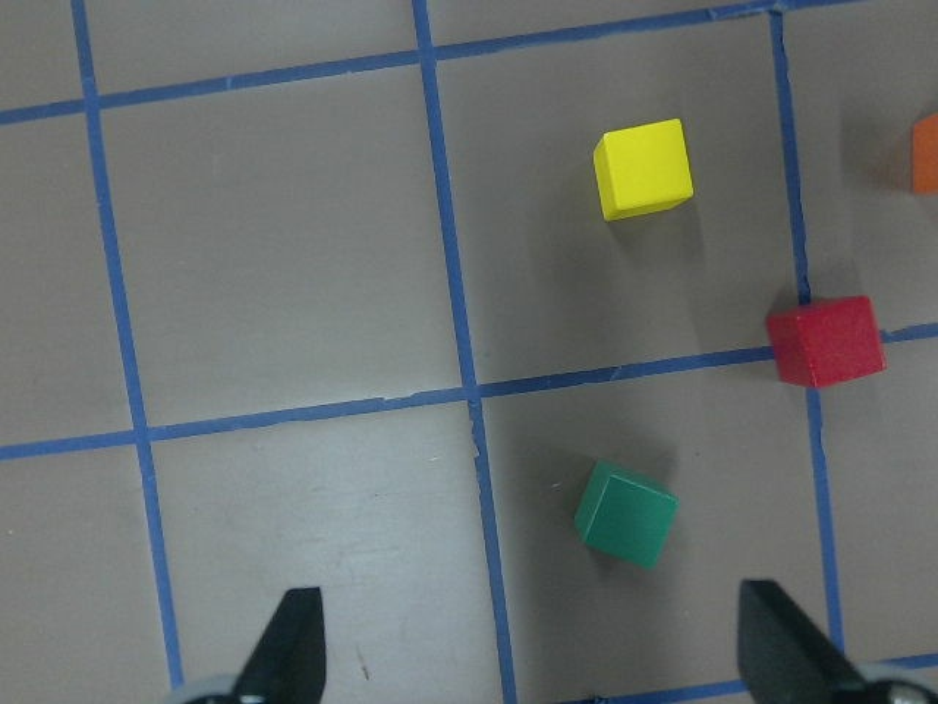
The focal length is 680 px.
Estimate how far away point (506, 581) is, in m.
0.49
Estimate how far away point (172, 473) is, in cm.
48.8
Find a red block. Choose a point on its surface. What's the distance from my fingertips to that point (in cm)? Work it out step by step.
Where the fingertips would meet: pixel (525, 598), depth ≈ 16.0 cm
Red block: pixel (825, 341), depth ≈ 43.0 cm
Forward = object depth - fingertip depth = 43.0 - 16.0 = 27.0 cm
Right of the fingertips ≈ 21.1 cm
Down from the fingertips ≈ -6.6 cm
Straight-line distance = √(forward² + right² + down²) = √(27.0² + 21.1² + (-6.6)²) = 34.9 cm
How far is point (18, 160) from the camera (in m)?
0.48
